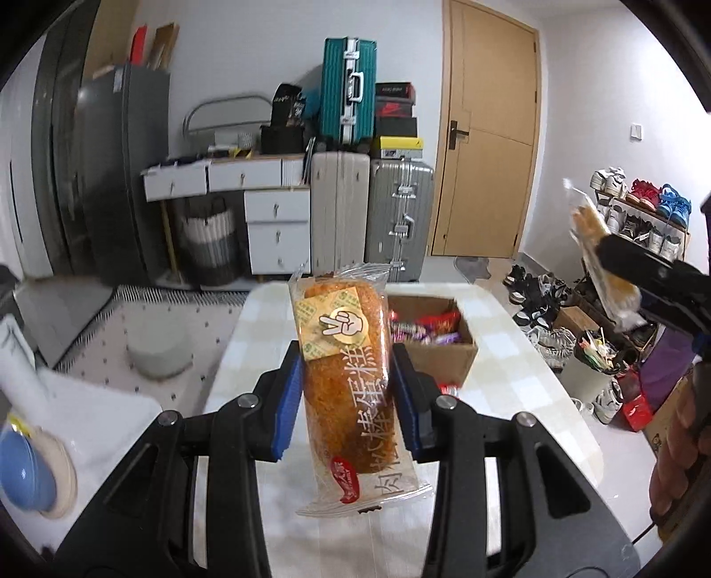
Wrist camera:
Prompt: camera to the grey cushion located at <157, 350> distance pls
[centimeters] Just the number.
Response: 77.6

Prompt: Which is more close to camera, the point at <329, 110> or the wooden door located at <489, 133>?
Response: point at <329, 110>

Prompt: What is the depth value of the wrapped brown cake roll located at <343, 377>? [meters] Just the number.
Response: 0.106

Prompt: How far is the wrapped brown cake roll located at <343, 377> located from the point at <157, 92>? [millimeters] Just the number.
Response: 2025

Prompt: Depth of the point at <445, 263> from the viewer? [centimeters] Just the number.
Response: 205.8

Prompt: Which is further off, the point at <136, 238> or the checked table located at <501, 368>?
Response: point at <136, 238>

